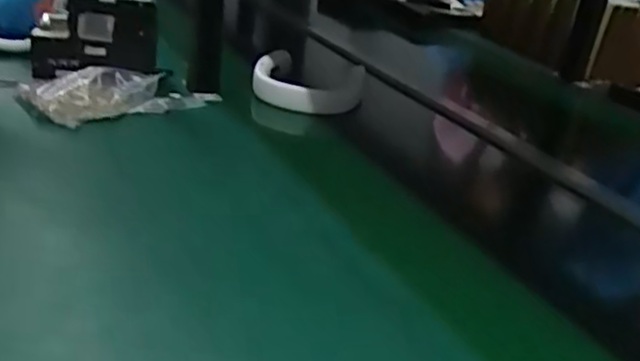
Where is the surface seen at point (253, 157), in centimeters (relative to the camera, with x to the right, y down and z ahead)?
(-8.3, -2.9, 78.6)

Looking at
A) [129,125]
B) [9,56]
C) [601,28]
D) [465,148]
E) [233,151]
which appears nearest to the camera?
[233,151]

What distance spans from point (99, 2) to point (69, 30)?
62 mm

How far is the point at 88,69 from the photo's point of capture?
0.904m

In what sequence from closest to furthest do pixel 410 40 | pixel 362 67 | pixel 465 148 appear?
1. pixel 362 67
2. pixel 410 40
3. pixel 465 148

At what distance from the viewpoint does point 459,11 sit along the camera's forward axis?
2.016 metres

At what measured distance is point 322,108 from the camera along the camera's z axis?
3.691ft

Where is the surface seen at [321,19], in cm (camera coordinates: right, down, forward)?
(0.4, -48.2, 190.2)

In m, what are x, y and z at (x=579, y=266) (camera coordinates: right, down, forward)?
(0.745, 0.247, 1.817)

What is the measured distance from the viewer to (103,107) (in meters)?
0.864

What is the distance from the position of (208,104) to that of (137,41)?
0.458ft

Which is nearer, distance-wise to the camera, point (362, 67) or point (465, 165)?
point (362, 67)

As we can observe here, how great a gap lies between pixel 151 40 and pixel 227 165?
0.918ft

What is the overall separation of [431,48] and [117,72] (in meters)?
1.170

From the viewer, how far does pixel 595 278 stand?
1.823 m

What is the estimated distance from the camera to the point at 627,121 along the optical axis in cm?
148.2

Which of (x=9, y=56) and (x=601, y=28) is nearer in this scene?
(x=9, y=56)

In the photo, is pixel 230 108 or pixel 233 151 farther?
pixel 230 108

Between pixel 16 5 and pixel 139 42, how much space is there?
0.190 meters

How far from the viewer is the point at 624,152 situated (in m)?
1.578

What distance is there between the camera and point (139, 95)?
0.920 meters

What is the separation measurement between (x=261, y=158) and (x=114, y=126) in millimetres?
247

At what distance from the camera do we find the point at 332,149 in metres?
1.043
